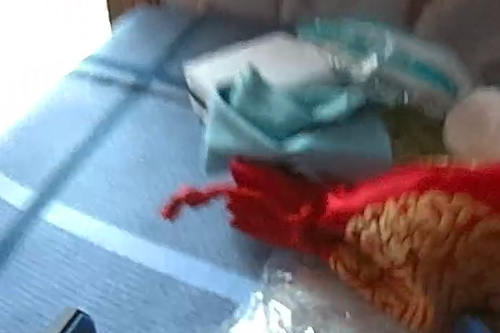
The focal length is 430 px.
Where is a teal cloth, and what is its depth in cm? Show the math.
Pixel: (323, 131)
Edges: (205, 118), (386, 129)
Span in pixels = sqrt((386 - 205)^2 + (129 - 118)^2) = 181 px
True span: about 6.2 cm
Depth = focal length * true span / span in pixels = 430 * 6.2 / 181 = 14.7 cm
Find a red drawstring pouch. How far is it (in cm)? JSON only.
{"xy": [434, 243], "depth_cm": 9.6}
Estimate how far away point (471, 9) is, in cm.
23.2
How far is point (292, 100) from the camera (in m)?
0.143
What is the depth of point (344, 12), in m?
0.266
